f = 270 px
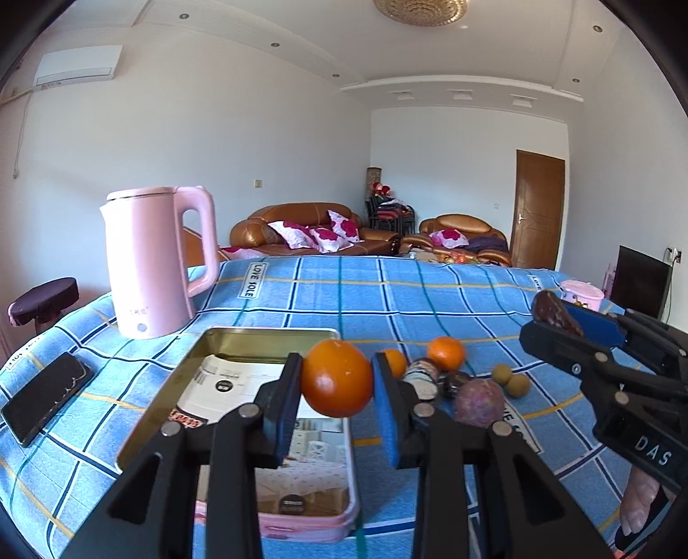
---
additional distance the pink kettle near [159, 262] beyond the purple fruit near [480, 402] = 13.4 centimetres
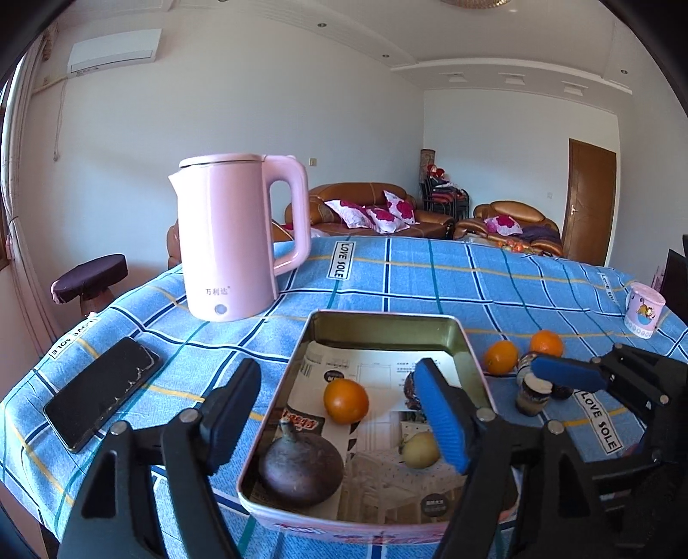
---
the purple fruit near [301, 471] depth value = 11.2 centimetres
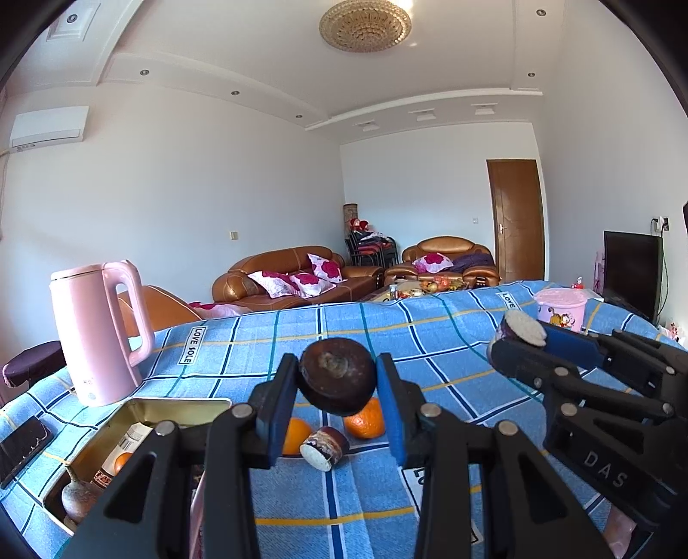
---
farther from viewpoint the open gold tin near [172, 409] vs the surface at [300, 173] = the surface at [300, 173]
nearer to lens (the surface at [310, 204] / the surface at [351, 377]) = the surface at [351, 377]
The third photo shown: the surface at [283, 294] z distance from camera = 229.2 centimetres
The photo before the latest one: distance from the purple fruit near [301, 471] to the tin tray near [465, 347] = 17.0 centimetres
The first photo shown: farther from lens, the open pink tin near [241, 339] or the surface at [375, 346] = the surface at [375, 346]
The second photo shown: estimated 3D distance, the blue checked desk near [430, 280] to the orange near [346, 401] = 28.5 centimetres
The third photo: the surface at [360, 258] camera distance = 410.1 centimetres
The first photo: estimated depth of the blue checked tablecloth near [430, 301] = 43.4 centimetres
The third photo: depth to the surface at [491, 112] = 277.7 centimetres
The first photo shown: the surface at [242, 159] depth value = 235.9 centimetres
